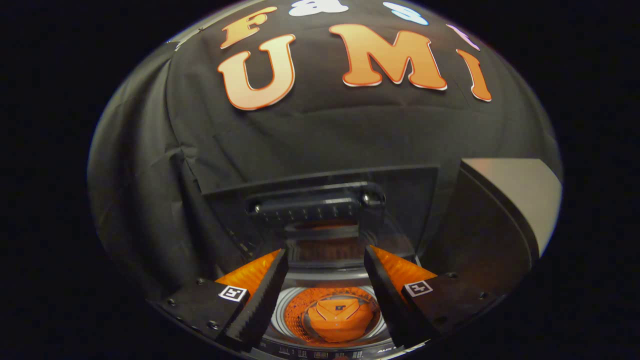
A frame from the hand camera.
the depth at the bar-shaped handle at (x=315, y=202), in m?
Depth: 0.217 m.
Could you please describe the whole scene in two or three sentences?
A wide fisheye view looks out past two gripper fingers with orange parts, towards a dark, glossy object with a long bar across its front. Between the fingers is a round, orange, patterned area with a pale rim. Behind everything hangs black cloth with large, colourful cut-out shapes along the top, and a pale grey surface stands at the right.
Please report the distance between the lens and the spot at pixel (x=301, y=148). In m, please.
Looks like 0.555 m.
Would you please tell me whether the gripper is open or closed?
The gripper is open.
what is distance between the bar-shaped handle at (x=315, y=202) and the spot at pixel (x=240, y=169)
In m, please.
approx 0.568 m
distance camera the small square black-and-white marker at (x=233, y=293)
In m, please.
0.060 m or so.
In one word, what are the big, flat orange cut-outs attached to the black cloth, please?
Letters
